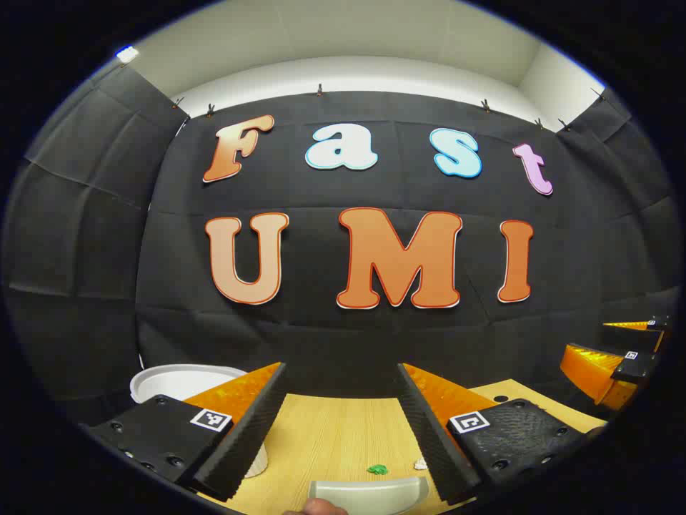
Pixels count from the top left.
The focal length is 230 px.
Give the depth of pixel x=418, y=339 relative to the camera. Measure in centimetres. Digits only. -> 59.6
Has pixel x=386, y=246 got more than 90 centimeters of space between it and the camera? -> No.
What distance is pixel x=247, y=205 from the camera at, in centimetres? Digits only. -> 64.6
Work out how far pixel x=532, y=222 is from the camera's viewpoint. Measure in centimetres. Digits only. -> 60.5
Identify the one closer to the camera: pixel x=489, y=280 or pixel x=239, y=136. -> pixel x=489, y=280
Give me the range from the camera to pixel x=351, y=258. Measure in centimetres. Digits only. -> 60.0
